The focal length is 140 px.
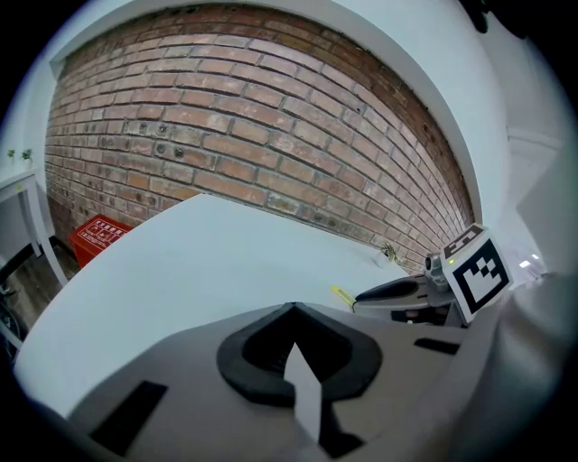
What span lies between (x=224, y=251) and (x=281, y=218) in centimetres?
25.4

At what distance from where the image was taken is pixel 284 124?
32.9 cm

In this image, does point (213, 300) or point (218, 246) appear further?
point (218, 246)

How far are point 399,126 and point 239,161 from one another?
0.596 m

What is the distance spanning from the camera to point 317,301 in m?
0.180

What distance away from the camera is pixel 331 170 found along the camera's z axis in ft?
1.336

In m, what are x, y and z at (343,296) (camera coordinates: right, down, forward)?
(0.087, 0.105, 0.201)

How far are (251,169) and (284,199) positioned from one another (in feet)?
0.448

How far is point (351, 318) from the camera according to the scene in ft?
0.241

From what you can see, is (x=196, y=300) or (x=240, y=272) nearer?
(x=196, y=300)

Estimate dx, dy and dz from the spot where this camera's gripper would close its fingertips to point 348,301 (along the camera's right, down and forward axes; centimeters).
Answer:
(8.4, 5.7, 8.2)

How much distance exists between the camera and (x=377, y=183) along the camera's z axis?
17.60 inches

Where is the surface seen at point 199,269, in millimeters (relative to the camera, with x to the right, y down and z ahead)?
(-114, 47, 149)

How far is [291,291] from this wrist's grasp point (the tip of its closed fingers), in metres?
0.078

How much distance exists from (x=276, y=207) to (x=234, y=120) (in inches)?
11.42

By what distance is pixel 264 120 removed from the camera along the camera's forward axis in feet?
1.036

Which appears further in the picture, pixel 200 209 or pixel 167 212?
pixel 200 209

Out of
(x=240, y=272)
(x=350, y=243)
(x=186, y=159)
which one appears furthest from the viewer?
(x=350, y=243)

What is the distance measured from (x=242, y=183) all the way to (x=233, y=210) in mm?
97

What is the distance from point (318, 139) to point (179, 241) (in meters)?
0.430

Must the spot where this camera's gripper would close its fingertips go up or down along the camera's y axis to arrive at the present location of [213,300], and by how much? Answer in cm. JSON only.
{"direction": "down", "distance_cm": 1.9}

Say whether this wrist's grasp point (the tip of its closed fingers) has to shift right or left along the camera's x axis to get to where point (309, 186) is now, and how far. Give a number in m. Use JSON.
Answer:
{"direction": "right", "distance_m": 0.053}

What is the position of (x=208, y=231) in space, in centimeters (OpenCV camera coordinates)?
(-14.8, -0.2, 22.4)

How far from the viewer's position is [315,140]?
360 millimetres

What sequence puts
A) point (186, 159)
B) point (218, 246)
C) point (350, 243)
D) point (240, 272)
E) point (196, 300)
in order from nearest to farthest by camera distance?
point (196, 300)
point (240, 272)
point (218, 246)
point (186, 159)
point (350, 243)

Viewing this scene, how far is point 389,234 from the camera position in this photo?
22.22 inches

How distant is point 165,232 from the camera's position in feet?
0.560
